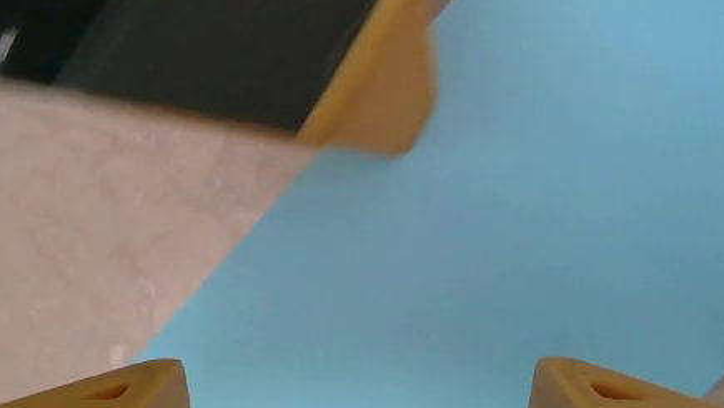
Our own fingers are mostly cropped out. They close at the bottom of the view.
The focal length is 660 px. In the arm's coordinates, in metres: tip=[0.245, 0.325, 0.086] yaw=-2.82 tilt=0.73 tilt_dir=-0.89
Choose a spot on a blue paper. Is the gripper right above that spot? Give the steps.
Blue paper: at (653, 152)
Where the gripper would land: (451, 349)
Offset right in the image: about 0.049 m
Offset up in the image: about 0.046 m
Image right, in the arm's axes = (cos(yaw), sin(yaw)) = (cos(-2.82), sin(-2.82)) = (-0.949, -0.316)
Image up, in the arm's axes = (-sin(yaw), cos(yaw)) = (0.316, -0.949)
Move = offset right * image right + offset up * image up = 0.049 * (-0.949, -0.316) + 0.046 * (0.316, -0.949) = (-0.032, -0.059) m
New position = tip + move = (0.245, 0.325) + (-0.032, -0.059) = (0.213, 0.266) m
Distance to move = sqrt((-0.032)^2 + (-0.059)^2) = 0.067 m
Lined up (within 0.02 m)? 0.067 >= 0.02, so no
